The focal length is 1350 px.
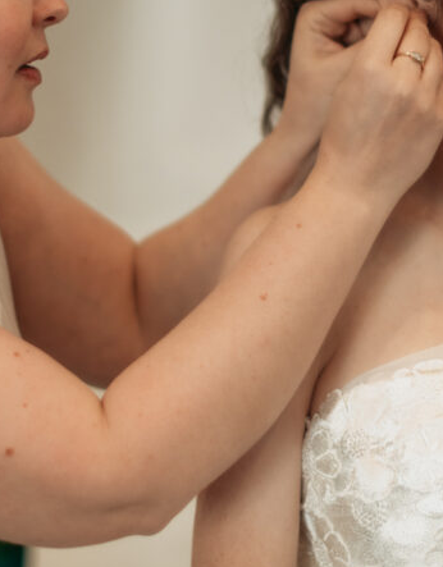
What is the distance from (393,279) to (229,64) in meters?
1.36

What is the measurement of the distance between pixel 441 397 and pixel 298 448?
5.8 inches

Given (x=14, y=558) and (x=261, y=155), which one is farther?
(x=14, y=558)

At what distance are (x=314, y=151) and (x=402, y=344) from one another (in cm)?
26

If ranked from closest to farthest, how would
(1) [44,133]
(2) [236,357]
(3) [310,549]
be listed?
1. (2) [236,357]
2. (3) [310,549]
3. (1) [44,133]

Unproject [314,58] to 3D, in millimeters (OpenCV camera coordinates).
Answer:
(99, -241, 1425)

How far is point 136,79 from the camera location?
2.69 meters

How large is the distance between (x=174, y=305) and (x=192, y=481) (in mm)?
502

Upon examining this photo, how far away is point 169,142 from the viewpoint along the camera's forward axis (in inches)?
105

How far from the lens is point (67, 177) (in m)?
2.78

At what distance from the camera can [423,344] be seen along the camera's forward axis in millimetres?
1351

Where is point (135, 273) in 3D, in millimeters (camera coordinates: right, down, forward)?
(-105, -13, 1651)

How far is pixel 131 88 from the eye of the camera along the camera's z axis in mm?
2693

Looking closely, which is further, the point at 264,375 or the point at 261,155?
the point at 261,155

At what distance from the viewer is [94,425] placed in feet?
3.62

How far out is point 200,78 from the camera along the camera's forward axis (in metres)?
2.66

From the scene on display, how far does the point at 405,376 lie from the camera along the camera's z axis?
1.31 m

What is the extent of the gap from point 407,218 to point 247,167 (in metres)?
0.19

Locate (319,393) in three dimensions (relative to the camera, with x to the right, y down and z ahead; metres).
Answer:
(0.10, 0.11, 1.36)

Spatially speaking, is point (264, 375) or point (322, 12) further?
point (322, 12)

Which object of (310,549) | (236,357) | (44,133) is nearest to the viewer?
(236,357)

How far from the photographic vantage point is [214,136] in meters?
2.68

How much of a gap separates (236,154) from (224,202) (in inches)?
45.8
